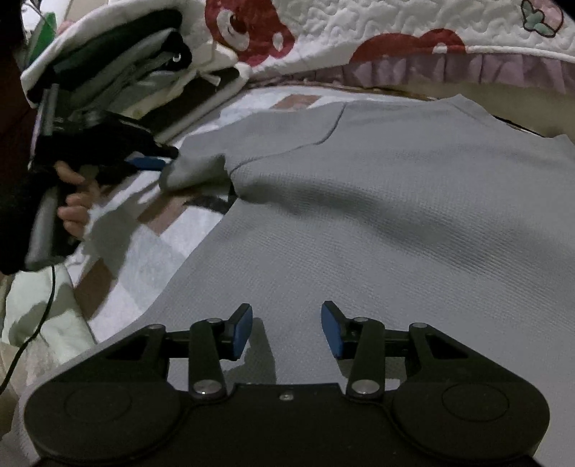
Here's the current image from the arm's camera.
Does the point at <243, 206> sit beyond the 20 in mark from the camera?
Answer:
Nope
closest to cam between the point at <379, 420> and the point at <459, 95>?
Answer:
The point at <379, 420> is in front.
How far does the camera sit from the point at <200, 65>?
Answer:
The camera is 14.7 in from the point at <200, 65>.
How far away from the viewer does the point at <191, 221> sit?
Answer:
Estimated at 10.1 in.
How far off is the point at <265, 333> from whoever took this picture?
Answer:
About 5.5 in.
